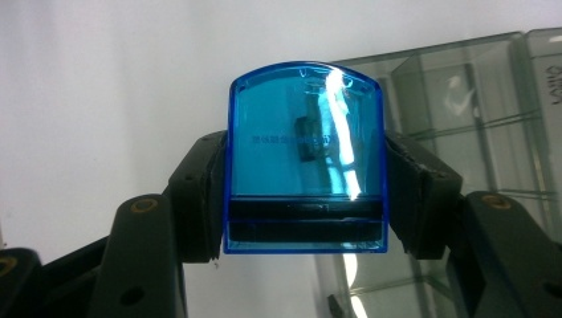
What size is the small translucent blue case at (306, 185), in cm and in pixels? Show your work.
Real span ≈ 5.8 cm
Edges: (306, 62), (306, 252)
Span in the image = 252 − 62 = 190 px
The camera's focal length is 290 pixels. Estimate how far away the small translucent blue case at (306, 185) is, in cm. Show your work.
Depth = focal length × real span ÷ span in the image = 290 × 5.8 ÷ 190 = 8.9 cm
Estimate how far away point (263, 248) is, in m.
0.090
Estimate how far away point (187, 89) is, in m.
0.201
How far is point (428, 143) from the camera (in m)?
0.203
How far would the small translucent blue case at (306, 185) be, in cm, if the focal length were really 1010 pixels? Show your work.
Depth = focal length × real span ÷ span in the image = 1010 × 5.8 ÷ 190 = 30.8 cm
